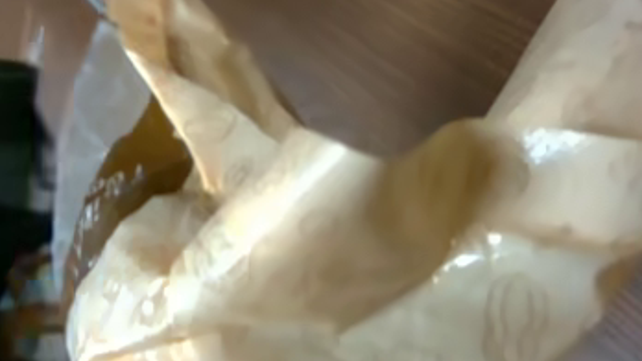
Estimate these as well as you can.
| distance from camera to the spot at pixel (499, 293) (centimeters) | 6.4 |
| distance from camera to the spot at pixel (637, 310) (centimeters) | 18.9 |
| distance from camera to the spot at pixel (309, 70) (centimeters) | 32.2 |
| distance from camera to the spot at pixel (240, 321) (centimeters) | 6.3 |
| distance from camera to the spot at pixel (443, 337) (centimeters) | 6.4 |
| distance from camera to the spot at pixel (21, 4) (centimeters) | 76.8 |
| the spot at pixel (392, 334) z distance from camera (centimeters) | 6.4 |
